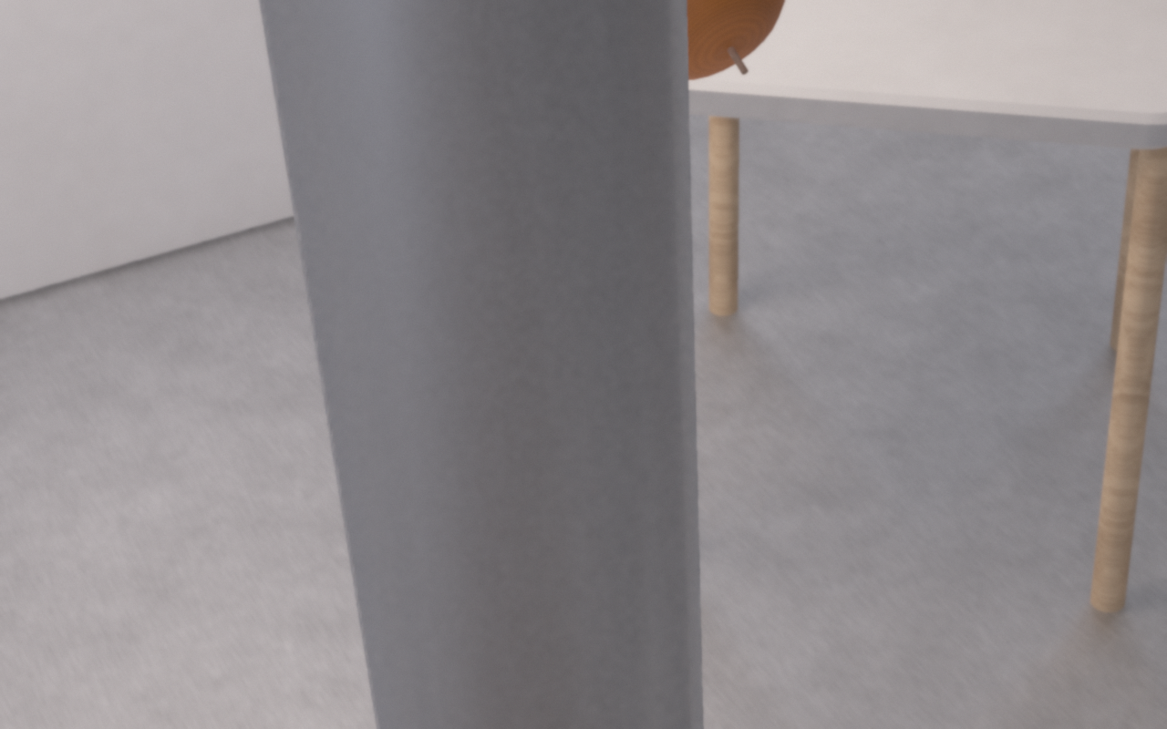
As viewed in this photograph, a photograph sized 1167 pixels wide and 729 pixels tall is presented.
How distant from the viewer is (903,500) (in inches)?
87.18

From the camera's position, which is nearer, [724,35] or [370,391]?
[370,391]

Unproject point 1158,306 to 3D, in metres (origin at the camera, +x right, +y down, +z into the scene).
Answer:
(0.430, -0.043, 1.923)

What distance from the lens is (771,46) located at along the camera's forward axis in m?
1.927

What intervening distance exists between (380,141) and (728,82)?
149.6 cm

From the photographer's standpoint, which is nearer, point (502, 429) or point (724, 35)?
point (502, 429)

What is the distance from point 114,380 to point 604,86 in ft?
6.715

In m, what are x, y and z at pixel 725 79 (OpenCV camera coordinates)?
(0.104, -0.209, 1.885)

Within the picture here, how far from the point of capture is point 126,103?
2.472 meters

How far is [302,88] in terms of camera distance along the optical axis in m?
0.409

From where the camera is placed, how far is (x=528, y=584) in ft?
1.544

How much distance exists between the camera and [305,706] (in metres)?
2.017

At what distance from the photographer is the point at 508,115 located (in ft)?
1.300

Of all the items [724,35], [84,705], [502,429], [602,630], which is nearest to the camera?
[502,429]

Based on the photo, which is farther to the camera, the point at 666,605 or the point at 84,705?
the point at 84,705

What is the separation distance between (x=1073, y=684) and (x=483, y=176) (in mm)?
1682

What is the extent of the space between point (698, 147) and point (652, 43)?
7.657 feet

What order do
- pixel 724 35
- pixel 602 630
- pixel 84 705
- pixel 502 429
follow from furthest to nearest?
pixel 84 705, pixel 724 35, pixel 602 630, pixel 502 429

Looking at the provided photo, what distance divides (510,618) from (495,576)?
0.012 m

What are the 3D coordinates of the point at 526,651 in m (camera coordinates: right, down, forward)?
(-0.011, 0.054, 0.483)

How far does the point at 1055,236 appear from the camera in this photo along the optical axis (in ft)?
8.410

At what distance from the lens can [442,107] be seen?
395mm

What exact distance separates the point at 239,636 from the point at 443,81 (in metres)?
1.738
